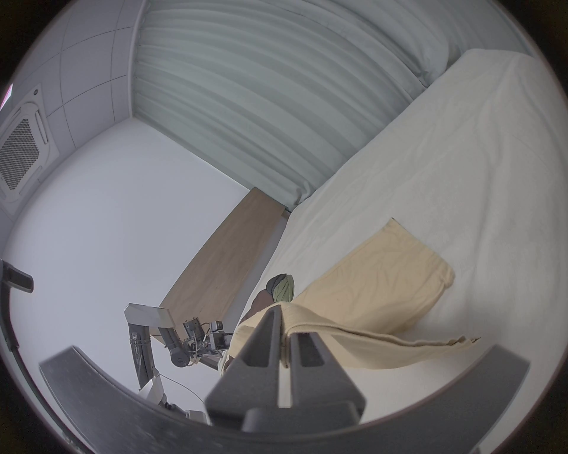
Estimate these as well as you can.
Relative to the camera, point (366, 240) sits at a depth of 39.0 centimetres.
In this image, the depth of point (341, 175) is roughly 95.2 centimetres.
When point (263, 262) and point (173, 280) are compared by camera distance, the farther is point (263, 262).
